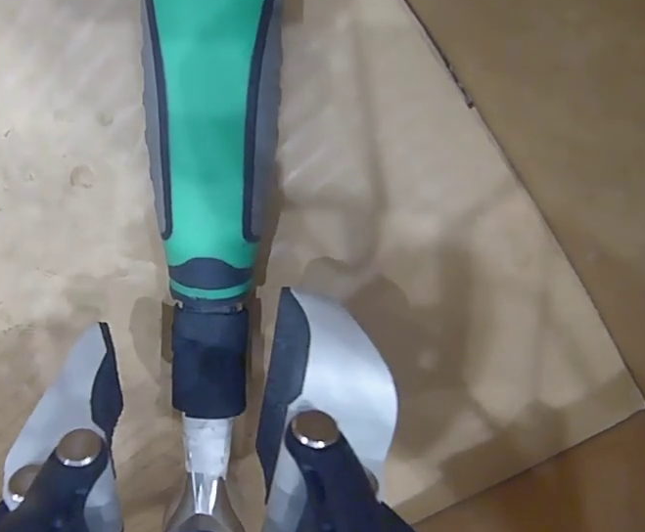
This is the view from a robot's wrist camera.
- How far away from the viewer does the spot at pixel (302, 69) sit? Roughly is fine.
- 12 centimetres.
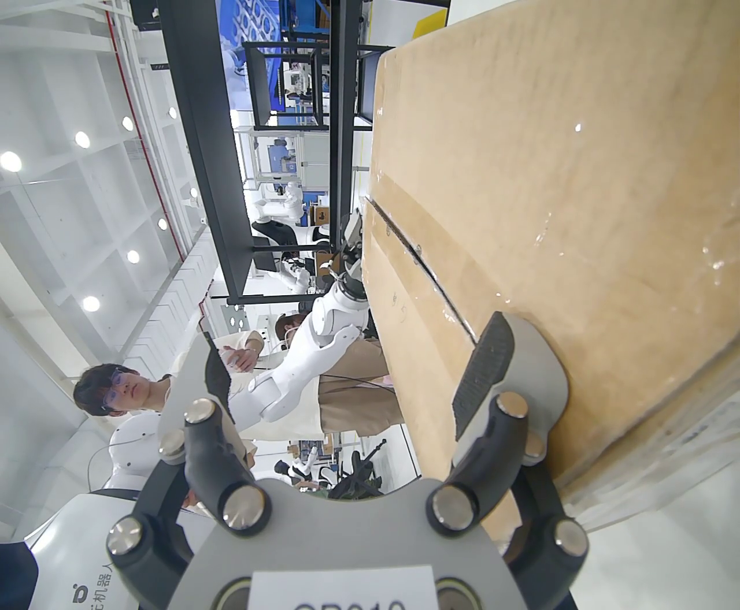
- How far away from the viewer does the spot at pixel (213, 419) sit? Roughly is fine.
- 7 centimetres.
